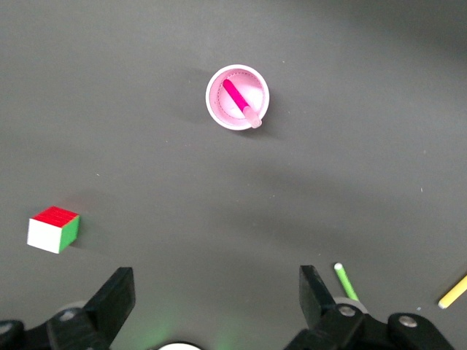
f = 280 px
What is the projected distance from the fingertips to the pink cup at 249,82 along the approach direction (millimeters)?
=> 307 millimeters.
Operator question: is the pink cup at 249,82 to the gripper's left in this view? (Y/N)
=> N.
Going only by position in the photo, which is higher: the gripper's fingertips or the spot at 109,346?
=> The gripper's fingertips.
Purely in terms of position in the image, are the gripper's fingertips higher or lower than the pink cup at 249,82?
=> Lower.
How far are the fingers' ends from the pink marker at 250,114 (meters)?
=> 0.286 meters.
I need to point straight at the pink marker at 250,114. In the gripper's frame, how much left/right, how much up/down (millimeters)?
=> Right 31 millimeters, up 131 millimeters.
